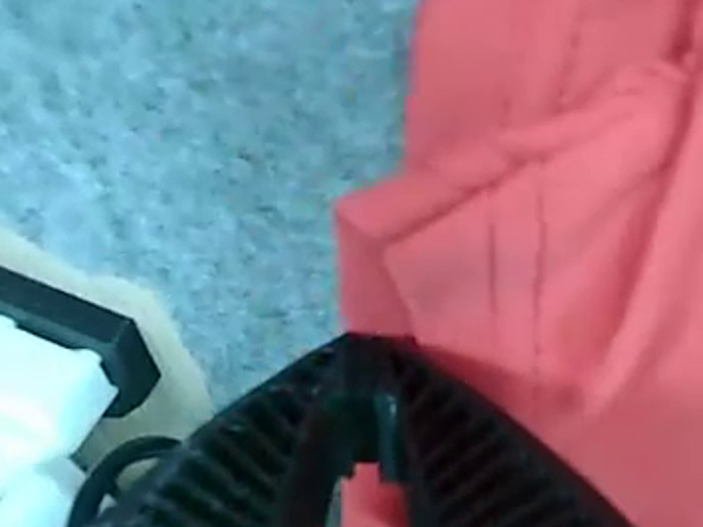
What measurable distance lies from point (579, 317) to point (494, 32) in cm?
3.8

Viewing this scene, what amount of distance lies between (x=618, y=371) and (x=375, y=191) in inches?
1.56

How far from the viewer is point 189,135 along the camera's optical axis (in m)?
0.123

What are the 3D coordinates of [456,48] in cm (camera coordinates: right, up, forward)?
(1.2, 2.4, 10.1)

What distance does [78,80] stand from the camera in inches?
4.86

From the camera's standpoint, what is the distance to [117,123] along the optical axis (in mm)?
126

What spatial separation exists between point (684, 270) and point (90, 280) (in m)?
0.092

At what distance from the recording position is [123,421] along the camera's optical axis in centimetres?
17.0

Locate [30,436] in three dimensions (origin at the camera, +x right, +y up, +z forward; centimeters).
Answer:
(-5.1, -2.8, 14.7)

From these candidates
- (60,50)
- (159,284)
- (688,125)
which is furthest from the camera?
(159,284)

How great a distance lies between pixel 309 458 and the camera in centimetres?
11.1

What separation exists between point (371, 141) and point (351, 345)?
3.0 cm

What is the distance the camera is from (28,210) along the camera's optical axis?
14.1 centimetres

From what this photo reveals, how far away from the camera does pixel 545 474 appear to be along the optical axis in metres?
0.100

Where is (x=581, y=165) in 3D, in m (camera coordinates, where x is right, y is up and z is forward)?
(0.027, 0.011, 0.103)

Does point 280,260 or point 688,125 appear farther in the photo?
point 280,260

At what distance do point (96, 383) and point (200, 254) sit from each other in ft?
0.109

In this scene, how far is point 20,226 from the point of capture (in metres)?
0.144

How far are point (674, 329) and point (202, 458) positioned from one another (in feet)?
0.196

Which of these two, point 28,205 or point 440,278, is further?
point 28,205

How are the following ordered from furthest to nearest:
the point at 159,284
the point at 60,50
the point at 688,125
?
the point at 159,284
the point at 60,50
the point at 688,125

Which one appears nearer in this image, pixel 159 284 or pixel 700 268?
pixel 700 268

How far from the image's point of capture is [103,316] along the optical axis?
152 millimetres
